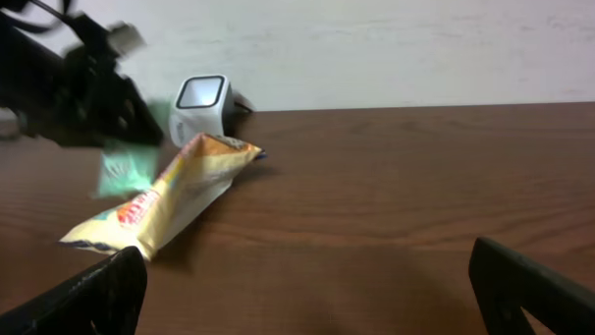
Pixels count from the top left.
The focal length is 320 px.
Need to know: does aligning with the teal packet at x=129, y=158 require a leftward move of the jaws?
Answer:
yes
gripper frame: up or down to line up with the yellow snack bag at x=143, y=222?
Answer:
down
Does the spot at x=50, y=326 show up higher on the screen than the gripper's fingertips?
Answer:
no
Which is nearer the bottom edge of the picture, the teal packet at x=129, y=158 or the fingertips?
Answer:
the fingertips
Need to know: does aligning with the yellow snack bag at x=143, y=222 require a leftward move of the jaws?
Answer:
yes
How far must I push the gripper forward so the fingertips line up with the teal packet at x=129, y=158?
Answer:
22.2 centimetres
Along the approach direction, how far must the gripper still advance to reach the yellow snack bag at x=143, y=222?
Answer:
15.0 centimetres
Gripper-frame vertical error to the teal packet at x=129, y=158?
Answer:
down by 6.6 centimetres
